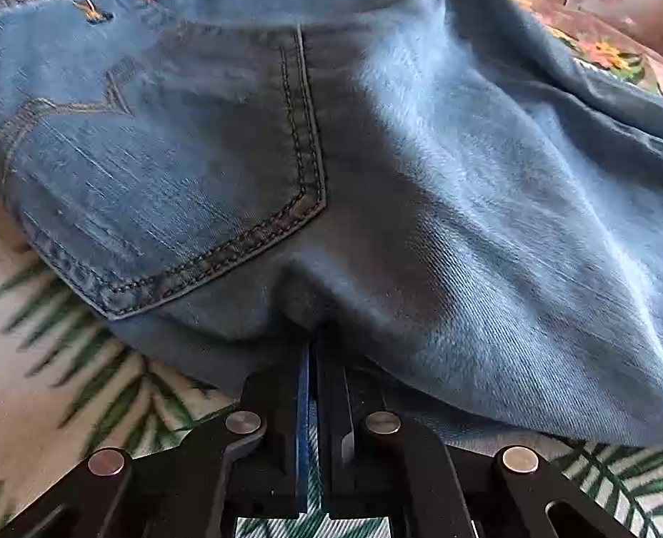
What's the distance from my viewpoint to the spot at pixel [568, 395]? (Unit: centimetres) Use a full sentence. Relative to the camera, the spot at pixel [568, 395] sits at a depth of 11.0 centimetres.
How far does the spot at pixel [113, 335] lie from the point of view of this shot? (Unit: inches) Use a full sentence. Relative to the camera, the spot at pixel [113, 335] sits at a depth of 5.2 inches.
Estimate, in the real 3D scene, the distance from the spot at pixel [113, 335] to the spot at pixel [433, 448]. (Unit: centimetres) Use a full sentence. Going straight from the spot at pixel [113, 335] to the spot at pixel [433, 448] covers 10.6 centimetres.
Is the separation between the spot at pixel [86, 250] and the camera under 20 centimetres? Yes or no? Yes.
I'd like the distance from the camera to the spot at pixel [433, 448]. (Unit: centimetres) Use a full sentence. From the lens, the spot at pixel [433, 448] is about 7.5 centimetres away.
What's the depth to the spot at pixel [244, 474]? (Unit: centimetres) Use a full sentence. The depth of the spot at pixel [244, 474] is 7.2 centimetres.
